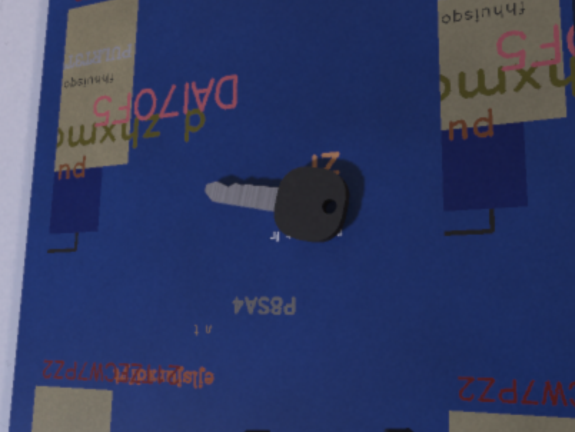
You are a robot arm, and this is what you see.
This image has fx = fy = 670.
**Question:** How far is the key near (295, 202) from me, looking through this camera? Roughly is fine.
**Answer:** 176 millimetres

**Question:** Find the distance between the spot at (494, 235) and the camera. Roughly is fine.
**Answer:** 158 millimetres

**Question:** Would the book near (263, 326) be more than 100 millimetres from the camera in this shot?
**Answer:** Yes

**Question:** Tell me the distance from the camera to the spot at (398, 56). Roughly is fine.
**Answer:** 175 millimetres

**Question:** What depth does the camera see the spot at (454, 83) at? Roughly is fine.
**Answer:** 168 millimetres

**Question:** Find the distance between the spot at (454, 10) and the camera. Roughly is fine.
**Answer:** 172 millimetres

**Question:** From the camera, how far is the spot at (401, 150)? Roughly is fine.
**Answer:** 171 millimetres

